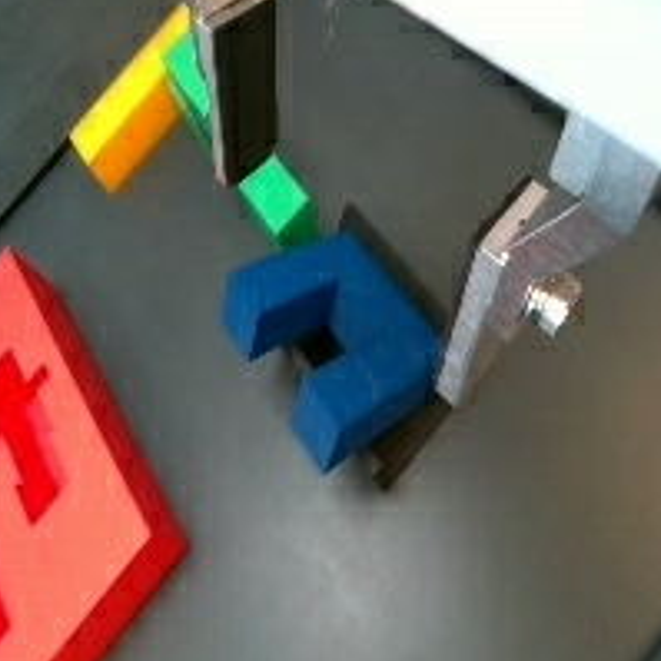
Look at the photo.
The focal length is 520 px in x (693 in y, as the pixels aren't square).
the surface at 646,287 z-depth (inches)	13.4
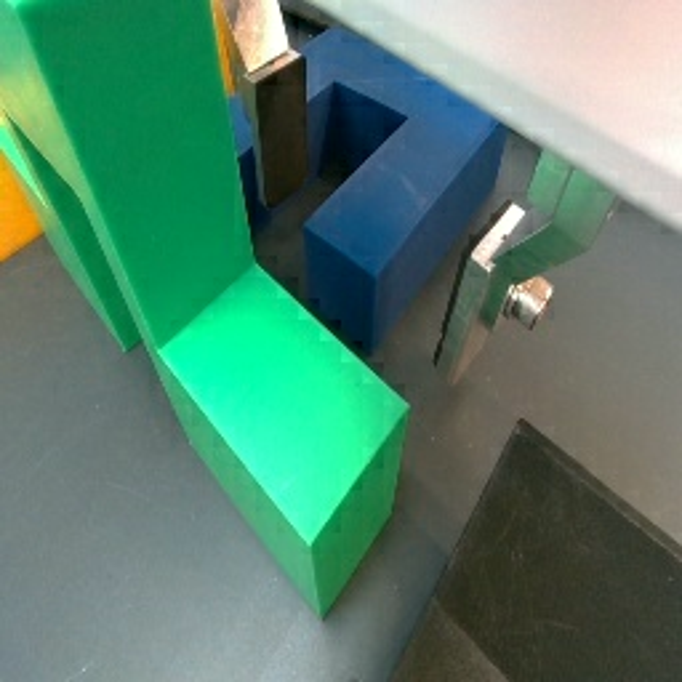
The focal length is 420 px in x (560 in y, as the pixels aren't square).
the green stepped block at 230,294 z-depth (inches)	4.1
